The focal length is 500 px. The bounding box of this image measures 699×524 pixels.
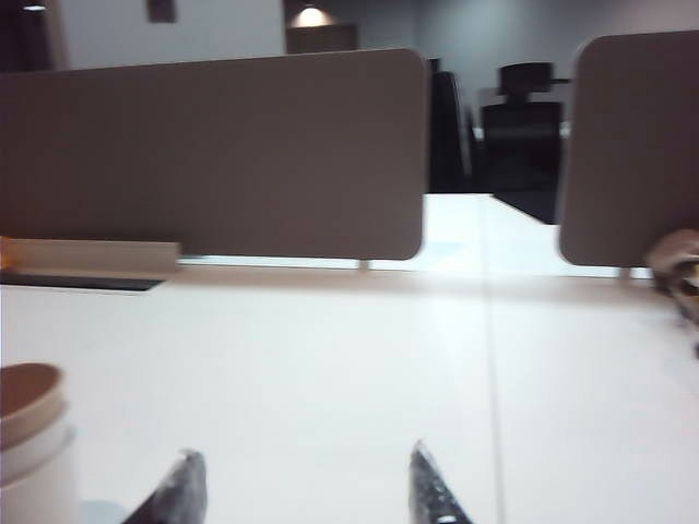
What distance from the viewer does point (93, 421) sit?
1.506ft

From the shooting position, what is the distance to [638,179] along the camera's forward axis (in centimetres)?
69.4

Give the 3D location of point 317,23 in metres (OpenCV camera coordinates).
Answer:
(-0.394, -2.430, 5.113)

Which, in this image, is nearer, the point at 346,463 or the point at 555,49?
the point at 346,463

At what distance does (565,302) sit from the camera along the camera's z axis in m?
0.685

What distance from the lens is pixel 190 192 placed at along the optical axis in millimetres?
849

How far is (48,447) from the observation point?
0.276m

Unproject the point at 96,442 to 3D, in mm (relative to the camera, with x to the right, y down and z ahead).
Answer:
(-223, 157, 430)

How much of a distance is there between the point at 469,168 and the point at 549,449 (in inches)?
108.26

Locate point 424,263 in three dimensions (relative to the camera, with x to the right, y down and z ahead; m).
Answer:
(0.121, 0.006, 0.875)

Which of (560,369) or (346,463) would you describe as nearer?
(346,463)

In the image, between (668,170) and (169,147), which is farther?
(169,147)

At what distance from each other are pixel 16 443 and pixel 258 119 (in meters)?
0.612

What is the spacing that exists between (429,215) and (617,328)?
0.684 m

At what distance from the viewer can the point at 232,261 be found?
93.0 centimetres

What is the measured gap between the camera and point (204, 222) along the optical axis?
0.864 meters

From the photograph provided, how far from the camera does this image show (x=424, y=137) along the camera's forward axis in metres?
0.747

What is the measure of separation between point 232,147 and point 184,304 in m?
0.263

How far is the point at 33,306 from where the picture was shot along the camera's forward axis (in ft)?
2.452

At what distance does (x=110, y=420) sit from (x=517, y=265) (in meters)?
0.644

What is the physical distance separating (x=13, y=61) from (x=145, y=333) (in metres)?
1.970

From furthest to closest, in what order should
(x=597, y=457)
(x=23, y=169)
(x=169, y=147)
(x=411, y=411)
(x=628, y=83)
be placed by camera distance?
(x=23, y=169) → (x=169, y=147) → (x=628, y=83) → (x=411, y=411) → (x=597, y=457)

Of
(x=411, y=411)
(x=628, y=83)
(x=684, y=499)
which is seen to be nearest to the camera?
(x=684, y=499)
